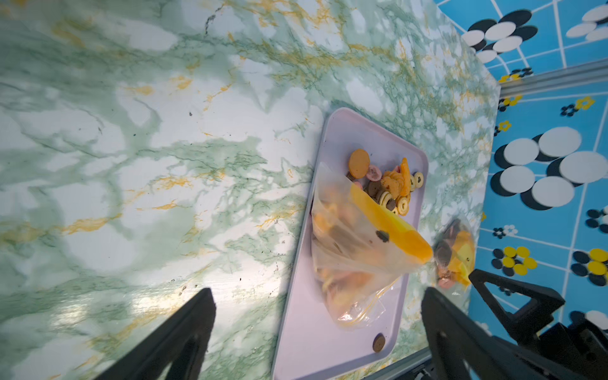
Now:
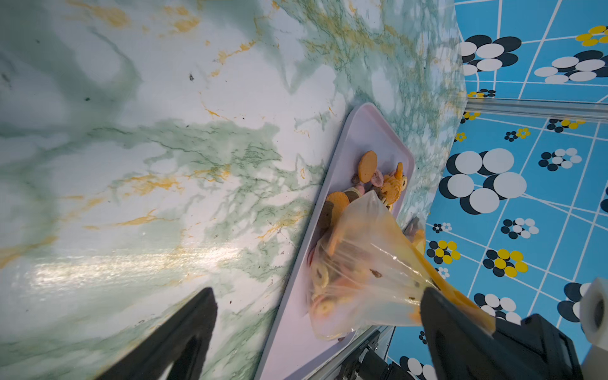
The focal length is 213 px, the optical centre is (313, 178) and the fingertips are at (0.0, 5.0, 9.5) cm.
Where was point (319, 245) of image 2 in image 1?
[312, 234]
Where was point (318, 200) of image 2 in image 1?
[309, 196]
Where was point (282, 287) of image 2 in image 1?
[288, 274]
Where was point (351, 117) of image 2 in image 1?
[326, 123]
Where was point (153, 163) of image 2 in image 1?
[172, 169]
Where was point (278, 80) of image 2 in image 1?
[253, 105]
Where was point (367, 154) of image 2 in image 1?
[355, 152]
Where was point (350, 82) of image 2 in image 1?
[323, 95]
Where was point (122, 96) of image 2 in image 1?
[152, 130]
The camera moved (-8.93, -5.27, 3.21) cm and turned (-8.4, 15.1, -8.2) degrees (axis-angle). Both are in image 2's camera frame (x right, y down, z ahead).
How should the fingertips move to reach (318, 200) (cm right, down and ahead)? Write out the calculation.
Match in image 1: (309, 196)
Lens distortion: small
With the camera's turn undone = (309, 196) rotated by (8.4, -15.1, 8.2) degrees = (251, 160)
Shift in x = 251 − 318 = -67 px
Pixels from centre = 251 − 313 = -62 px
Depth = (focal length × move right − pixels from centre × move ahead) ÷ shift = (213 × (-8.93) − (-62) × 3.21) ÷ (-67) = (-1902.09 − (-199.02)) ÷ (-67) = -1703.07 ÷ (-67) = 25.4 cm
Right of the camera = (x − centre x) × depth ÷ focal length = (318 − 313) × 25.4 ÷ 213 = 0.6 cm
Down from the camera = (y − centre y) × depth ÷ focal length = (200 − 178) × 25.4 ÷ 213 = 2.6 cm
From the fingertips = (right, down, depth) − fingertips = (0.6, 2.6, 25.4) − (0.0, 5.0, 9.5) = (0.6, -2.4, 15.9) cm
Is that point where the fingertips would close? no
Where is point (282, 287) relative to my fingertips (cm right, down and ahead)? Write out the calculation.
Match in image 1: (288, 274)
Lens distortion: small
With the camera's turn undone = (288, 274) rotated by (8.4, -15.1, 8.2) degrees = (219, 236)
Shift in x = 219 − 282 = -63 px
Pixels from centre = 219 − 313 = -94 px
Depth = (focal length × move right − pixels from centre × move ahead) ÷ shift = (213 × (-8.93) − (-94) × 3.21) ÷ (-63) = (-1902.09 − (-301.74)) ÷ (-63) = -1600.35 ÷ (-63) = 25.4 cm
Right of the camera ≈ -3.8 cm
Down from the camera ≈ 12.2 cm
From the fingertips = (right, down, depth) − fingertips = (-3.8, 12.2, 25.4) − (0.0, 5.0, 9.5) = (-3.8, 7.2, 15.9) cm
Is that point where the fingertips would close? no
